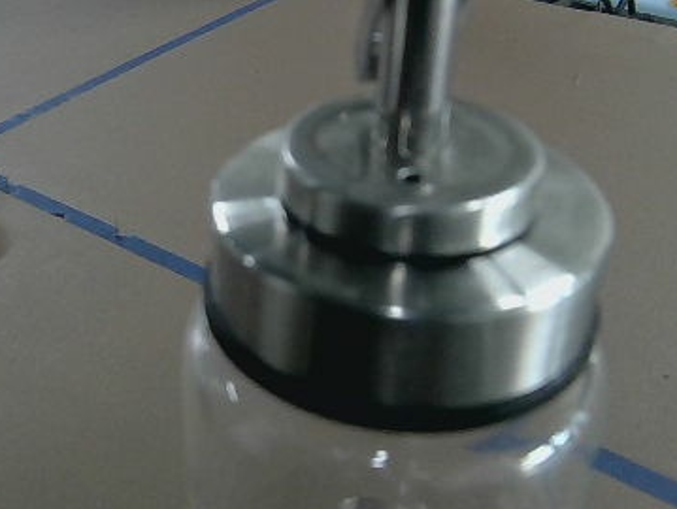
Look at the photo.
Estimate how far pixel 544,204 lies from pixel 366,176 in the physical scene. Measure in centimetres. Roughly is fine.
2

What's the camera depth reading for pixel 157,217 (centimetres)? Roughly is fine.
41

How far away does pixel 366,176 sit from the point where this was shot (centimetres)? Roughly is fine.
10

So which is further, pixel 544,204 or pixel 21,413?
pixel 21,413

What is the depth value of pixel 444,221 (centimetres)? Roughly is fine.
10

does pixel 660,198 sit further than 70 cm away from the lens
No.

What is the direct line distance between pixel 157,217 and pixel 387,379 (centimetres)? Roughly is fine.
32

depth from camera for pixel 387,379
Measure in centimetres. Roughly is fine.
10

